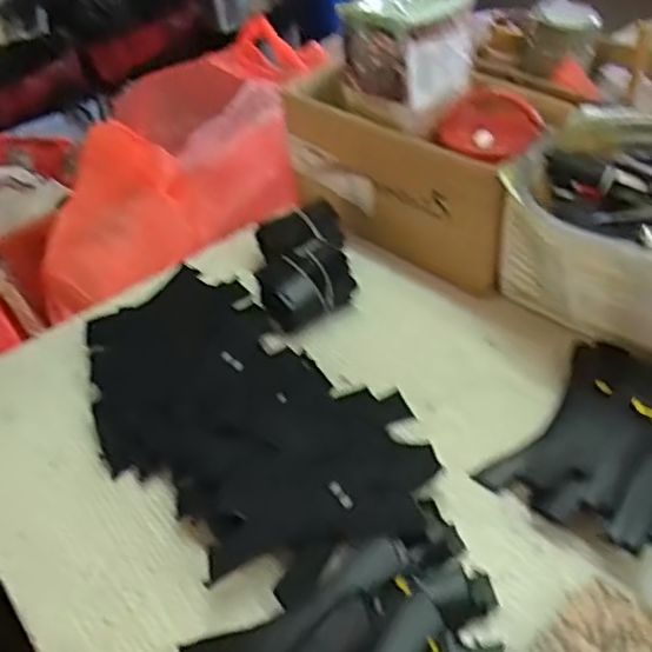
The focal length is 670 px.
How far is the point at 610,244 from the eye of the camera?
493mm

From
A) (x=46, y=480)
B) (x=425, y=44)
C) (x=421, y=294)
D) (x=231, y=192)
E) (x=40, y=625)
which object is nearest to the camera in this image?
(x=40, y=625)

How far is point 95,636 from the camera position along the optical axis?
459 mm

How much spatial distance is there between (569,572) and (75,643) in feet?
1.11

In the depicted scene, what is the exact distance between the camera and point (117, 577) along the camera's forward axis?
0.49 metres

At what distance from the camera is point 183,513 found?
0.50 meters

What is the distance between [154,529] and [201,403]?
10.3 cm

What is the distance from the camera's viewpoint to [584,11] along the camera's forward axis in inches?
27.67

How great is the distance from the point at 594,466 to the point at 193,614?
11.83 inches

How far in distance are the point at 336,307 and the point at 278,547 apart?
0.866ft

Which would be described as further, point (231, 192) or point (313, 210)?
point (231, 192)

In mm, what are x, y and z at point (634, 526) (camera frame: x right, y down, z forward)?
(208, 135, 454)

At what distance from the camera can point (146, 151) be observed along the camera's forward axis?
0.95 metres

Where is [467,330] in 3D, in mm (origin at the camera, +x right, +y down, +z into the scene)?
(138, 4, 654)

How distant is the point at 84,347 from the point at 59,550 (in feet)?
0.64

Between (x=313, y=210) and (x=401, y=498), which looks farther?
(x=313, y=210)

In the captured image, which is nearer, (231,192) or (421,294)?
(421,294)

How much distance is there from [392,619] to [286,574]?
87mm

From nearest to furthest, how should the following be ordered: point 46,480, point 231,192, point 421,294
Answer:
point 46,480, point 421,294, point 231,192

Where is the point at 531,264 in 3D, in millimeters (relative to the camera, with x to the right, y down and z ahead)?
(184, -55, 605)

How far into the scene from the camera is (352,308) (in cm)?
67.0

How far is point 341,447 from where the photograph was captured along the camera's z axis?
1.704 ft

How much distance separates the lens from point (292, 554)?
46.7cm
